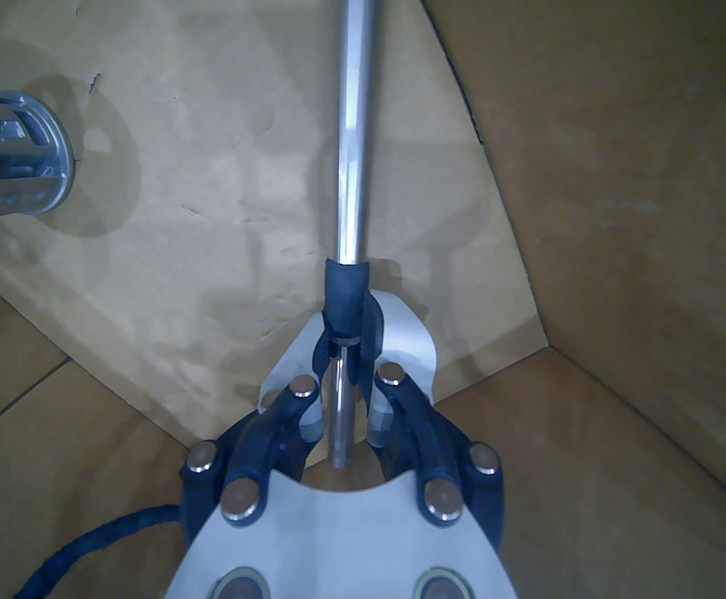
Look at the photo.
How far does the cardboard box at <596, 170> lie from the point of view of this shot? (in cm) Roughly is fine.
around 8 cm
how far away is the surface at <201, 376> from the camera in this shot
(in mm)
around 175 mm
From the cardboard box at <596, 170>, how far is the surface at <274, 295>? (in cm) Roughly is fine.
around 15 cm
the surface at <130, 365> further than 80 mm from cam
yep
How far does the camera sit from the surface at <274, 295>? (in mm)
around 157 mm
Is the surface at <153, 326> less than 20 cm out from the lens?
yep
